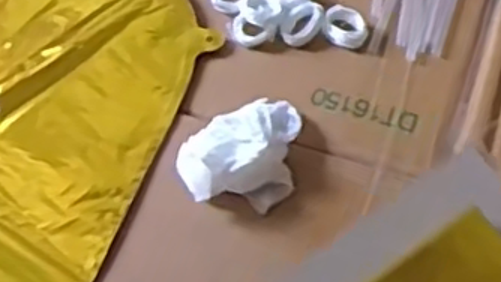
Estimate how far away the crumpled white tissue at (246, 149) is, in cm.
47.1
